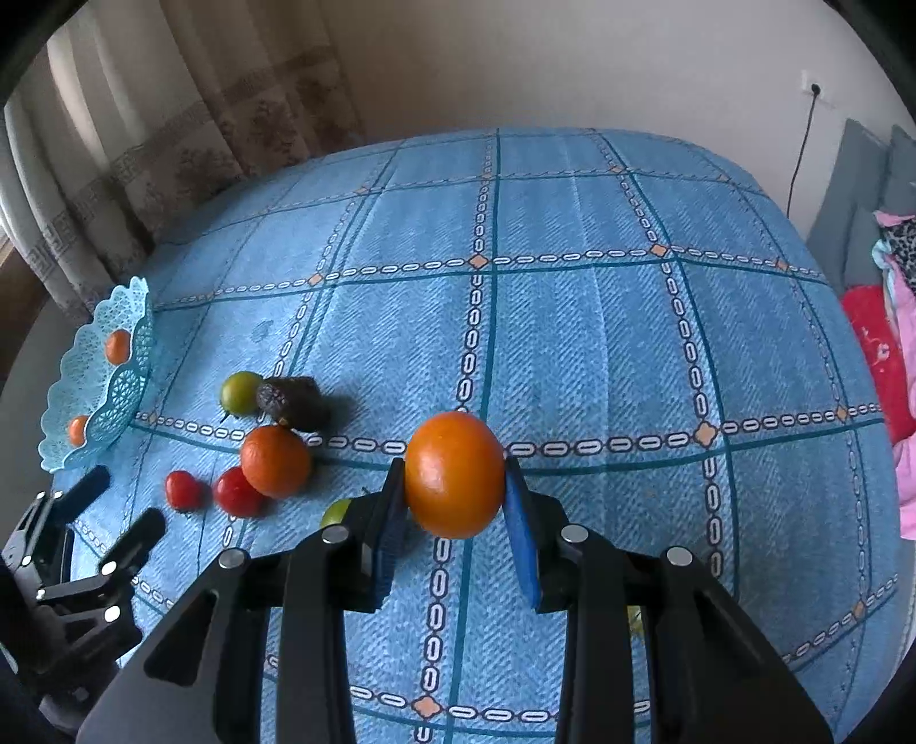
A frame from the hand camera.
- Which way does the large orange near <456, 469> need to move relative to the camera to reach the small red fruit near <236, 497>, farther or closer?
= farther
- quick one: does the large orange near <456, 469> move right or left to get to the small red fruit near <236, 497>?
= left
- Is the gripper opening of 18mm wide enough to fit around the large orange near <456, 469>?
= nope
